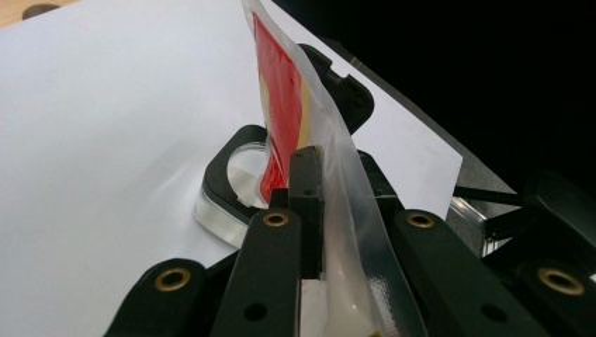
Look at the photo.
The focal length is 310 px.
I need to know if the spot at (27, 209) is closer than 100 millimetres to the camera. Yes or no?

no

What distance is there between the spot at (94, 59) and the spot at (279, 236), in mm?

337 millimetres

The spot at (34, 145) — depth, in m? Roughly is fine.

0.25 metres

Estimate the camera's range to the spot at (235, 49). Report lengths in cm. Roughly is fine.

39 centimetres

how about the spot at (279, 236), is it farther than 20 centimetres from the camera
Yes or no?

no

